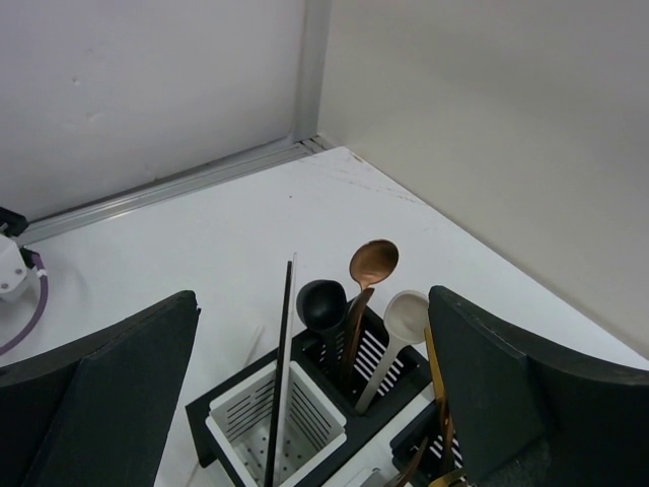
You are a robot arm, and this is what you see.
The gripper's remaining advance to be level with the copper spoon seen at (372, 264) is 5.8 inches.
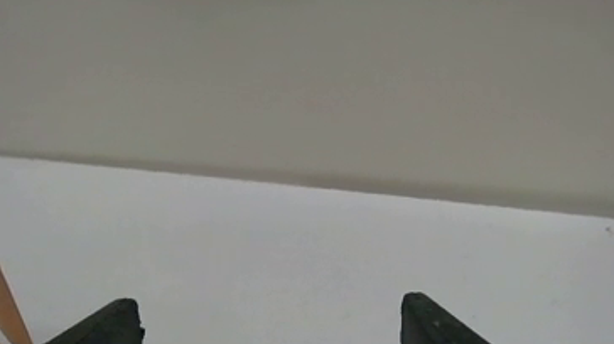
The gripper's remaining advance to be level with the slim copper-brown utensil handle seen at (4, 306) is 5.4 inches.
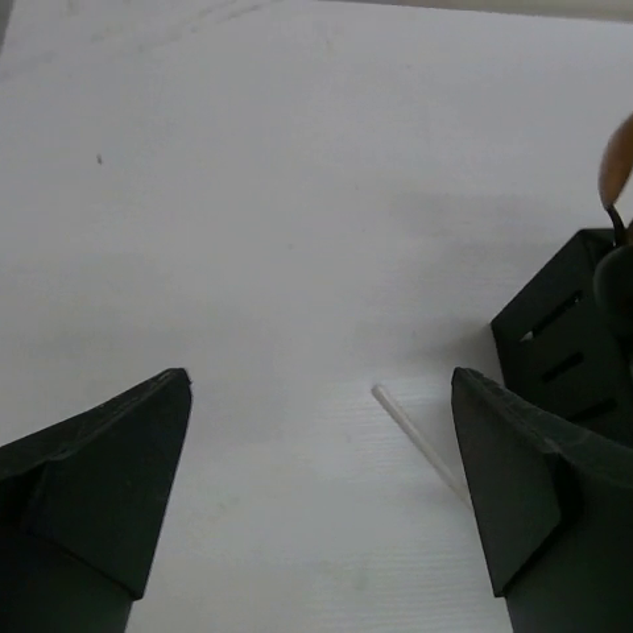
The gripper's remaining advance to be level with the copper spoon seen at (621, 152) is 4.9 inches.
